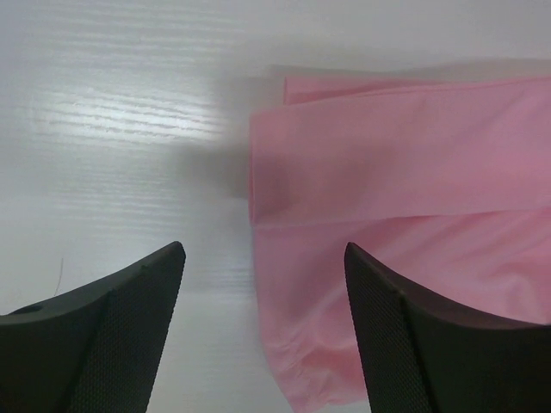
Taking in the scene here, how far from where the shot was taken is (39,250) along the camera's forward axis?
19.4 centimetres

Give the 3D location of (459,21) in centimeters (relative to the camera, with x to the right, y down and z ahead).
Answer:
(10.1, -10.3, 18.3)

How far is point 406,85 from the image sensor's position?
189 mm

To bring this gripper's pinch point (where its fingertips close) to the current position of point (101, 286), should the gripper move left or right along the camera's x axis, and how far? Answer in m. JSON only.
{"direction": "left", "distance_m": 0.042}

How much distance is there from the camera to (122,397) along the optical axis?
9.2 centimetres

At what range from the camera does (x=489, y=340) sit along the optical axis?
0.048 m

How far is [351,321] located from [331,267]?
43mm

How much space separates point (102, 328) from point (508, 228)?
0.788 ft

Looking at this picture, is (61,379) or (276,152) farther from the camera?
(276,152)

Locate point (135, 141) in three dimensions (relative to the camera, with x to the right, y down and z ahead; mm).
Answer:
(-76, -37, 183)

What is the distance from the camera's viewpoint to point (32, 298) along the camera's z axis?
0.201 m

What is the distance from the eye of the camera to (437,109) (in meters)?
0.195

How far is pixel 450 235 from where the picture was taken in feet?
0.712

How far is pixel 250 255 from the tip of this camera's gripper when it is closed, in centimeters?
5.9

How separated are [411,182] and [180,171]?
137mm

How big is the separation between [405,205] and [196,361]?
16.9 centimetres

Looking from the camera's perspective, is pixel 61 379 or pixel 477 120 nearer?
pixel 61 379

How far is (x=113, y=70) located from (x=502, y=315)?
29.3 centimetres

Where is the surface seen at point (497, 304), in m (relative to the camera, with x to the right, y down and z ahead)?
(0.156, 0.066, 0.235)

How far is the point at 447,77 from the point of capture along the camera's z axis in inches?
7.49

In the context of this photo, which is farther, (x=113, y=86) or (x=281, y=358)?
(x=281, y=358)

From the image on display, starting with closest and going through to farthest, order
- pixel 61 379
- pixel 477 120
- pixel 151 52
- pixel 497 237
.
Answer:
1. pixel 61 379
2. pixel 151 52
3. pixel 477 120
4. pixel 497 237

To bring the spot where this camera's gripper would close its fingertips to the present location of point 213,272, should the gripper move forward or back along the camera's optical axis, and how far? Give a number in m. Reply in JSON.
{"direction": "forward", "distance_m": 0.058}

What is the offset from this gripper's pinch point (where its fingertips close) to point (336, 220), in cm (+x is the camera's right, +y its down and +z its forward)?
(4.3, -1.0, 5.7)

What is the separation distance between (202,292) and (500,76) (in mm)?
218

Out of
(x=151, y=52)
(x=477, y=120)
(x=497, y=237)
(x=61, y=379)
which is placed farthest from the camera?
(x=497, y=237)

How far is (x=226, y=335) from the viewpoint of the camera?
220mm
